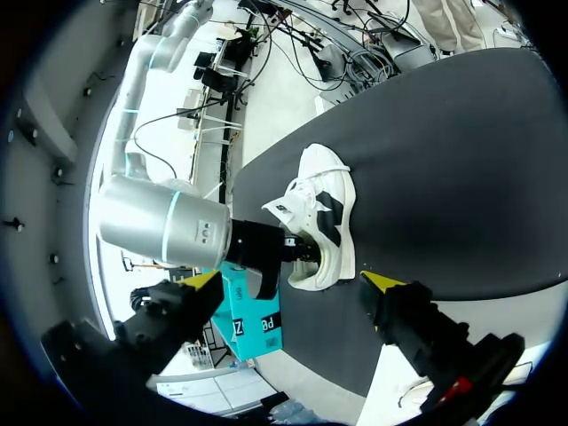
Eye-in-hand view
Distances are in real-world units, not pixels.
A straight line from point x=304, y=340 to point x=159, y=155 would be 3436 mm long.
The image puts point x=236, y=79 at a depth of 3133 mm.
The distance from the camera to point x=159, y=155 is 2619 mm.
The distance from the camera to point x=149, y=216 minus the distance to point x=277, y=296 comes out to -365 mm.
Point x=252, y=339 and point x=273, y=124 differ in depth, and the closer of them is point x=252, y=339.
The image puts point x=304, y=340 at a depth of 429 mm.
